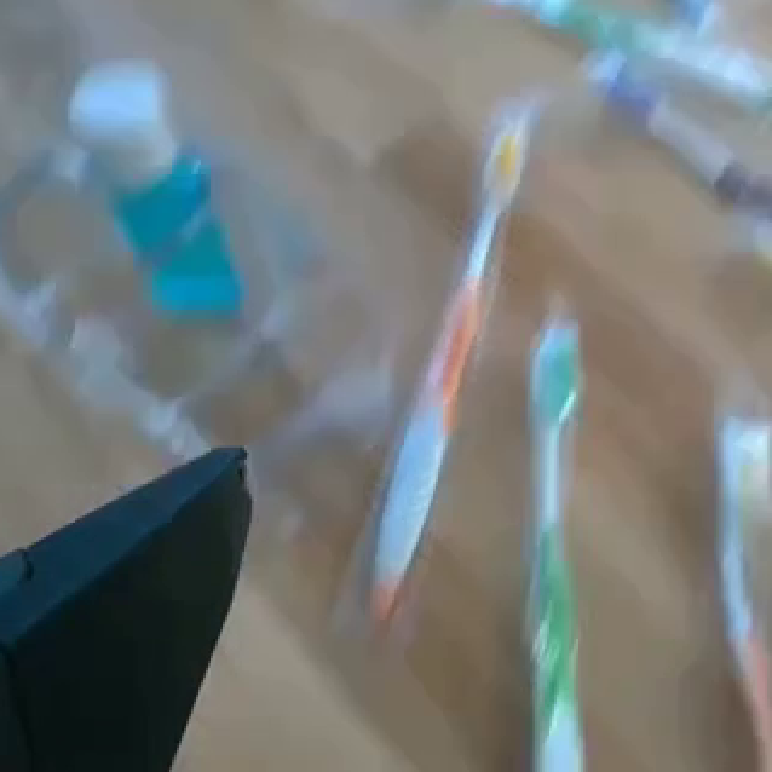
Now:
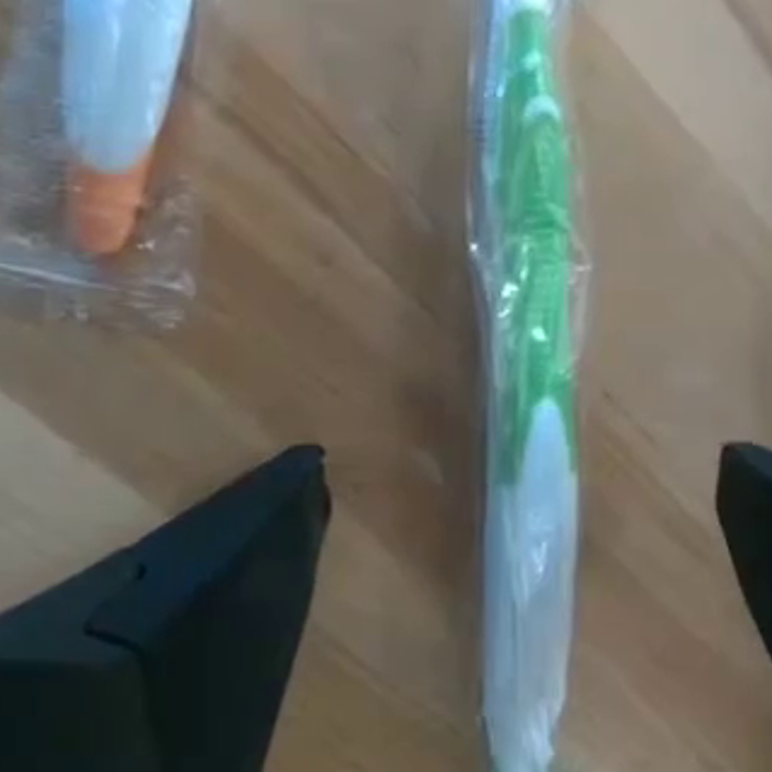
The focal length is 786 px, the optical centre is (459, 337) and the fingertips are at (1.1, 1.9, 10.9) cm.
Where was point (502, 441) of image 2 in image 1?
[541, 718]
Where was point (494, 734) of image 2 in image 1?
out of view
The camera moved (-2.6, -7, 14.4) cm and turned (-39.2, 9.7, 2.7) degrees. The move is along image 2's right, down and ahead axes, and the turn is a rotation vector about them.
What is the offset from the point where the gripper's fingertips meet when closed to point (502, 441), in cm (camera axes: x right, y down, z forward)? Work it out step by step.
In image 1: (541, 718)
Lens distortion: small
With the camera's turn undone = (541, 718) rotated by (39.2, -9.7, -2.7) degrees = (405, 148)
Shift in y = 148 - 441 = -293 px
Pixels from centre = 148 - 337 = -189 px
Depth = (focal length × move down - pixels from centre × move ahead) / shift = (786 × (-7) - (-189) × 14.4) / (-293) = (-5502 - (-2721.6)) / (-293) = -2780.4 / (-293) = 9.5 cm
Right of the camera = (x - centre x) × depth / focal length = (502 - 459) × 9.5 / 786 = 0.5 cm
Down from the camera = (y - centre y) × depth / focal length = (441 - 337) × 9.5 / 786 = 1.3 cm
Offset = (right, down, depth) - fingertips = (0.5, 1.3, 9.5) - (1.1, 1.9, 10.9) = (-0.6, -0.6, -1.4) cm
Between the fingers? maybe
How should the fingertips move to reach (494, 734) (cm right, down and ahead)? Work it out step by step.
In image 1: out of view, so can't triangulate
Estimated depth ≈ 10.0 cm
Right of the camera = (x - centre x) × depth / focal length = (494 - 459) × 10.0 / 786 = 0.4 cm
Down from the camera = (y - centre y) × depth / focal length = (734 - 337) × 10.0 / 786 = 5.1 cm
Offset = (right, down, depth) - fingertips = (0.4, 5.1, 10.0) - (1.1, 1.9, 10.9) = (-0.7, 3.2, -0.9) cm
Between the fingers? no
